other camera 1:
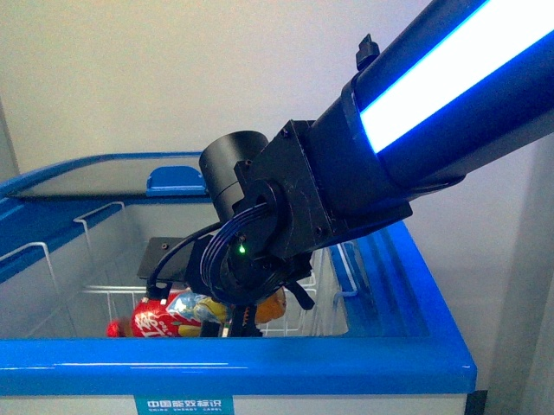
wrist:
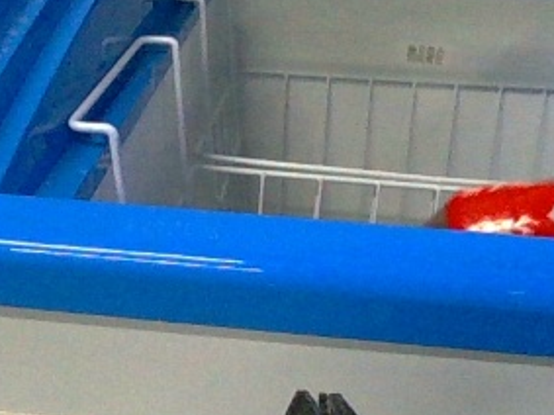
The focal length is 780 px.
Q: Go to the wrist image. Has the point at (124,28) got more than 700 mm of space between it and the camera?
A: no
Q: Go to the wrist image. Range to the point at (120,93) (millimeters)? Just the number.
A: 404
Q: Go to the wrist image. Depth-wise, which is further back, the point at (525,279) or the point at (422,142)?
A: point at (422,142)
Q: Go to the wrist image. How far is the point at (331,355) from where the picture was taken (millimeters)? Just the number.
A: 232
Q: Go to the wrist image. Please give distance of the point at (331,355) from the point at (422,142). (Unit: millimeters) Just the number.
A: 563
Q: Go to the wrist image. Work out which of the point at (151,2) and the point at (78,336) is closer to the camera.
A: point at (78,336)
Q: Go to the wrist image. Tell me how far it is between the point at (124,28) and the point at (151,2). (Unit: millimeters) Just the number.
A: 64
